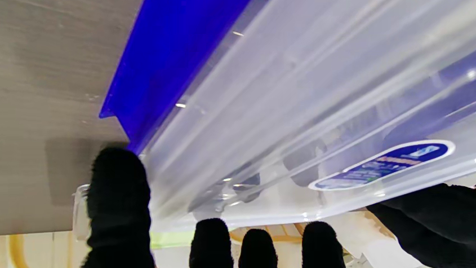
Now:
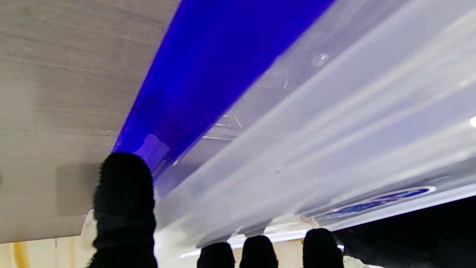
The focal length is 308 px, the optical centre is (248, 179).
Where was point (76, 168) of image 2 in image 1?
[65, 144]
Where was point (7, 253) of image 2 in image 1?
[3, 246]
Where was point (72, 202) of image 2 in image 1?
[65, 187]
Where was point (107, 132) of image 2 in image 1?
[94, 98]
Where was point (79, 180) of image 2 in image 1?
[70, 159]
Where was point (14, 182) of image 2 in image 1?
[2, 158]
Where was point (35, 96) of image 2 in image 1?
[13, 44]
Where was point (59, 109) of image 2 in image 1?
[41, 63]
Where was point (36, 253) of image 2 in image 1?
[32, 246]
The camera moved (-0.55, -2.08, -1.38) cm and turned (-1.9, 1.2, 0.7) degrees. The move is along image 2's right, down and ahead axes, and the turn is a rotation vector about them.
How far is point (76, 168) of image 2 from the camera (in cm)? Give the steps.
Match in image 1: (65, 144)
Lens distortion: small
With the camera's turn undone = (65, 144) rotated by (1.9, -1.2, -0.7) degrees = (55, 135)
Disparity in y = 135 - 168 = -33 px
Pixels from centre = 135 - 179 = -44 px
Depth = (focal length × move down - pixels from centre × move ahead) / disparity = (308 × (-2.08) - (-44) × (-1.38)) / (-33) = (-640.64 - 60.72) / (-33) = -701.36 / (-33) = 21.3 cm
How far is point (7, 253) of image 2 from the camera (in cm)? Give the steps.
Match in image 1: (3, 246)
Lens distortion: small
With the camera's turn undone = (3, 246) rotated by (1.9, -1.2, -0.7) degrees = (-5, 239)
Disparity in y = 239 - 253 = -14 px
Pixels from centre = 239 - 179 = 60 px
Depth = (focal length × move down - pixels from centre × move ahead) / disparity = (308 × (-2.08) - 60 × (-1.38)) / (-14) = (-640.64 - (-82.8)) / (-14) = -557.84 / (-14) = 39.8 cm
